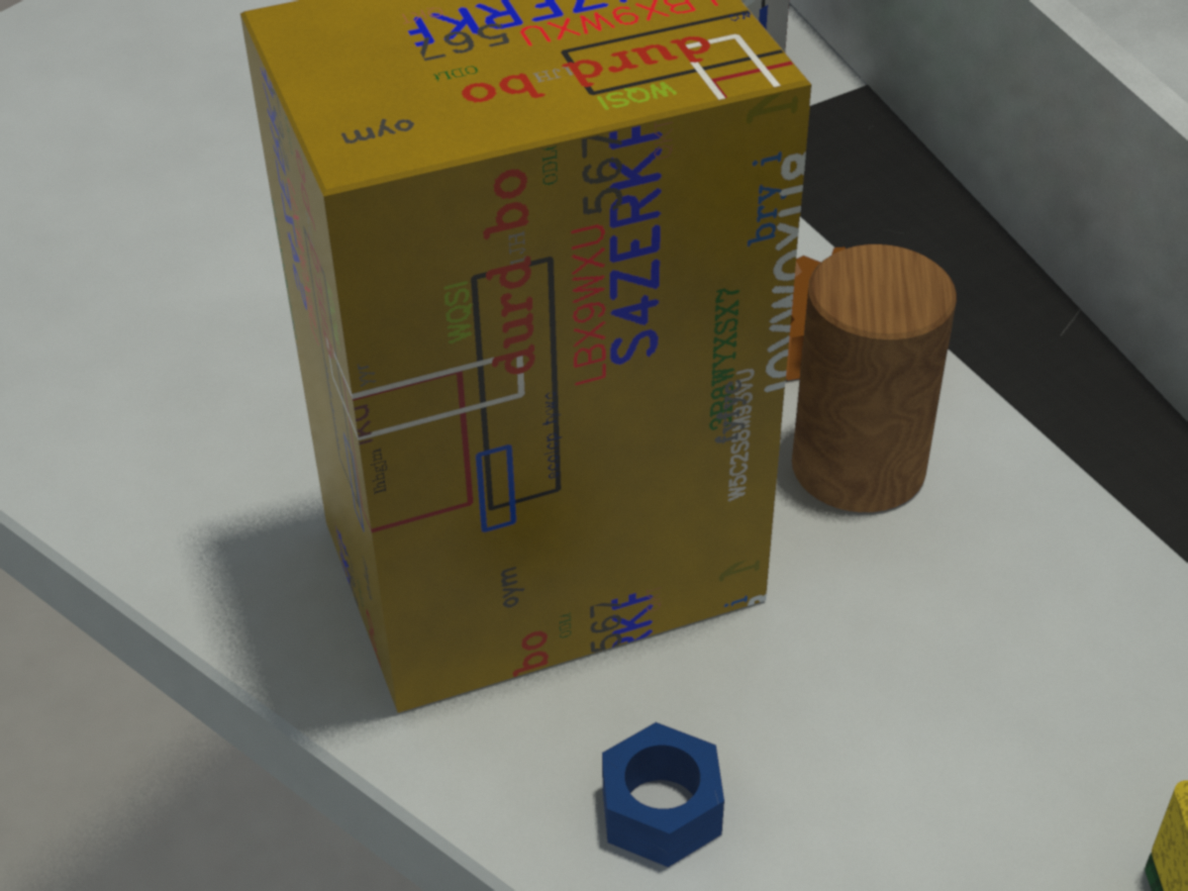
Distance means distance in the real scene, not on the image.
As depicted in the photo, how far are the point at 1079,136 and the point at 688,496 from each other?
176 mm

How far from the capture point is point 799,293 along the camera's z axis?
0.51m

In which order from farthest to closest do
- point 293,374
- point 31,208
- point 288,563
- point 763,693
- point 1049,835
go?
point 31,208, point 293,374, point 288,563, point 763,693, point 1049,835

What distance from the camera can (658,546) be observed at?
0.42 metres

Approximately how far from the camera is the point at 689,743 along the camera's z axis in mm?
400

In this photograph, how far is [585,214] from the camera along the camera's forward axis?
1.120 feet

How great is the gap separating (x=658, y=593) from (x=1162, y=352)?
16.6cm

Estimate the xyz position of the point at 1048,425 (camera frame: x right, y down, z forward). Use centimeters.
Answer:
(12.5, -0.6, 49.0)

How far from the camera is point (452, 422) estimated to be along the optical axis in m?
0.37

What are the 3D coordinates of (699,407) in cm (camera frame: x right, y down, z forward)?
(2.3, -0.8, 39.0)

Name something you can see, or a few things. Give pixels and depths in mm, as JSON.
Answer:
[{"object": "nut", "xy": [666, 763], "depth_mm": 405}]

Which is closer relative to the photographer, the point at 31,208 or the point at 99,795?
the point at 31,208

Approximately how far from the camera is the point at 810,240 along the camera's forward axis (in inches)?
21.66

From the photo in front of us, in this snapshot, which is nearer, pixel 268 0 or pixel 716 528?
pixel 716 528

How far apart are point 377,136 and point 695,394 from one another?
96mm

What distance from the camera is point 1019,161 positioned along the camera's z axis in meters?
0.53

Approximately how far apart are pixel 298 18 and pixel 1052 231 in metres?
0.26

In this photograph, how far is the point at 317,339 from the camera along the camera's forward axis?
380mm
